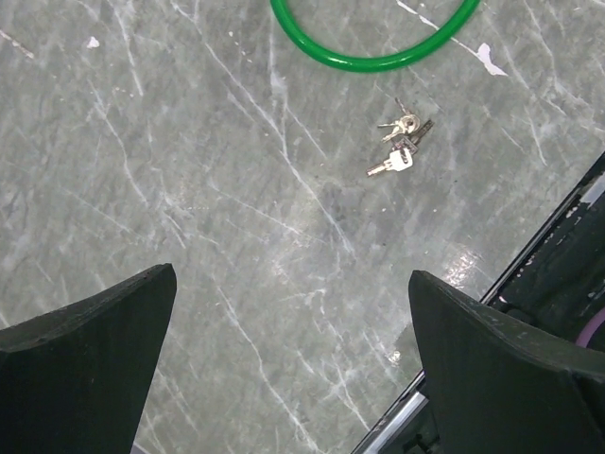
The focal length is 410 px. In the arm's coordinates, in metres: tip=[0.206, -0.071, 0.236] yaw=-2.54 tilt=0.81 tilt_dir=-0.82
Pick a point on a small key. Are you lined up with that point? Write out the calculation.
Small key: at (399, 163)
Spot straight below the gripper: (339, 227)
Gap right in the image ~ 0.051 m
Gap up in the image ~ 0.057 m
Image right, in the arm's axes = (cos(yaw), sin(yaw)) = (cos(-2.54), sin(-2.54)) = (-0.824, -0.566)
Image up, in the arm's axes = (-sin(yaw), cos(yaw)) = (0.566, -0.824)
Move = gap right * image right + gap up * image up = 0.051 * (-0.824, -0.566) + 0.057 * (0.566, -0.824) = (-0.010, -0.076) m
New position = tip + move = (0.206, -0.071) + (-0.010, -0.076) = (0.196, -0.147) m
Length of the move = sqrt((-0.010)**2 + (-0.076)**2) = 0.077 m
Lined up (within 0.02 m)? 0.077 >= 0.02, so no
